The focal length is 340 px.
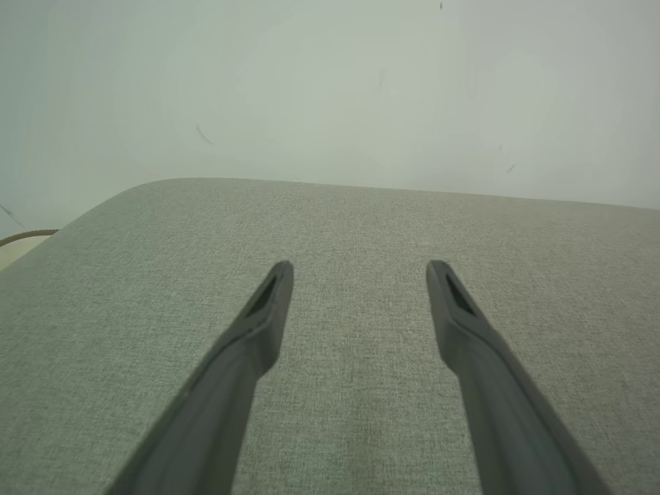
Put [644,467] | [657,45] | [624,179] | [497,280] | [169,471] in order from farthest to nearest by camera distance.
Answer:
1. [624,179]
2. [657,45]
3. [497,280]
4. [644,467]
5. [169,471]

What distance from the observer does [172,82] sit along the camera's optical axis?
0.552 meters

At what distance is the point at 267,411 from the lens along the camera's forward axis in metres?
0.183

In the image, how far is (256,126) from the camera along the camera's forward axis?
58.0 cm

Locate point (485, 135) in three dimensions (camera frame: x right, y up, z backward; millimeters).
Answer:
(270, 195, -564)

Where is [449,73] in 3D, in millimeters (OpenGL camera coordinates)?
(190, 279, -517)

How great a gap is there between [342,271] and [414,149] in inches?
15.47

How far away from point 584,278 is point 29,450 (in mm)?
387

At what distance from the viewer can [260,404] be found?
0.186 m

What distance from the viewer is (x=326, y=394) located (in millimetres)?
190

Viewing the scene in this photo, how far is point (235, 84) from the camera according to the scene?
0.546 m

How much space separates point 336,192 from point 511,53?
0.373 m

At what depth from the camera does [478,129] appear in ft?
1.834

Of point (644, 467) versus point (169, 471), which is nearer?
point (169, 471)

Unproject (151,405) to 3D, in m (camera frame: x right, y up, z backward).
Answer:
(-0.097, -0.086, -0.187)

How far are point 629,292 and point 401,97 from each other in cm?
42.4

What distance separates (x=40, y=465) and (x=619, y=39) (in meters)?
0.802

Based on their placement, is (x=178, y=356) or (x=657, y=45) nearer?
(x=178, y=356)

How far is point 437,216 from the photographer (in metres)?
0.359

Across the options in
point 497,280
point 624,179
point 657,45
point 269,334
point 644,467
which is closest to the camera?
point 269,334

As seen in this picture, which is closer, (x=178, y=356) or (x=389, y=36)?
(x=178, y=356)

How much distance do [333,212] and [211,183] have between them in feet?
0.639

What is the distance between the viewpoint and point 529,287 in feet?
0.843
